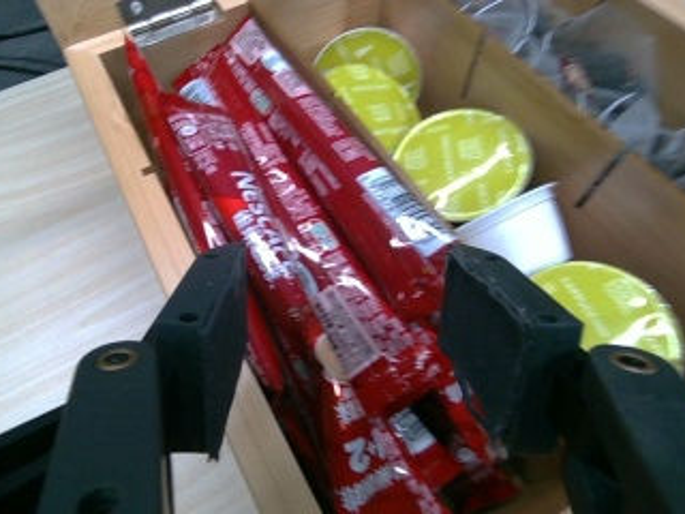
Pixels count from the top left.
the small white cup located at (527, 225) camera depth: 16.5 cm
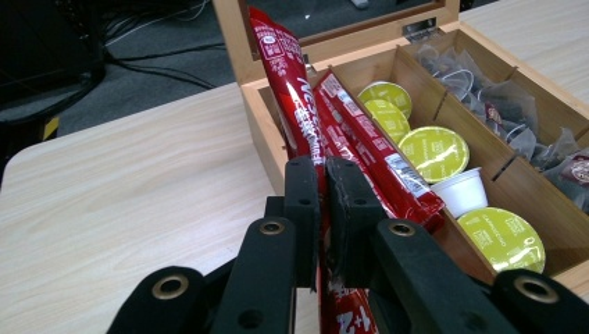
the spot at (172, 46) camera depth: 150.7 cm
